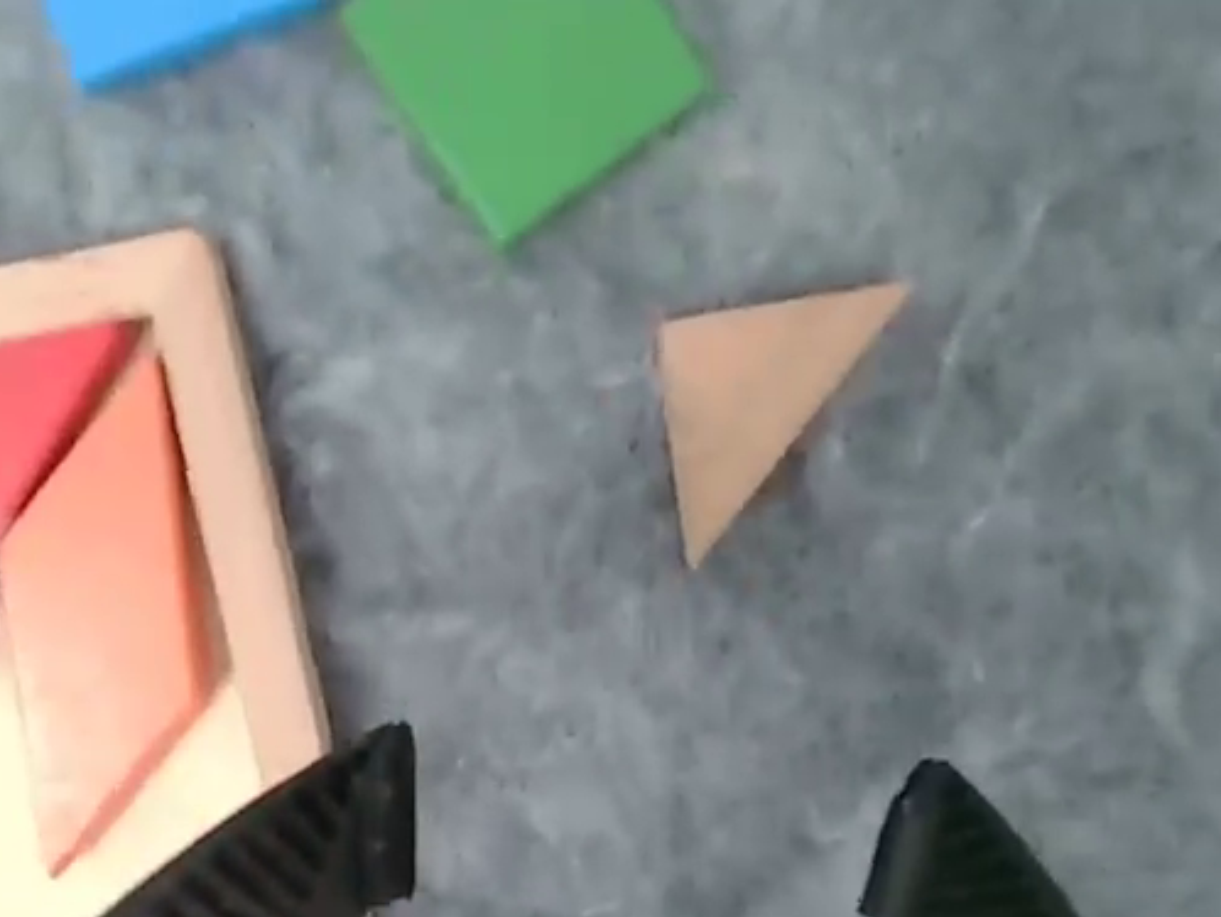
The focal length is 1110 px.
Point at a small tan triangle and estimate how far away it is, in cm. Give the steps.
Location: (749, 373)
Edges: (667, 324), (803, 430)
Span in the image = √((803 - 667)² + (430 - 324)²) = 172 px
True span ≈ 2.4 cm
Distance = focal length × true span / span in the image = 1110 × 2.4 / 172 = 15.5 cm
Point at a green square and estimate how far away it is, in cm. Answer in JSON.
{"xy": [530, 96], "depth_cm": 15.0}
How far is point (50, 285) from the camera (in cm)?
15.3
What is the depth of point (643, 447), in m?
0.164
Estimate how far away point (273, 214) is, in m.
0.159
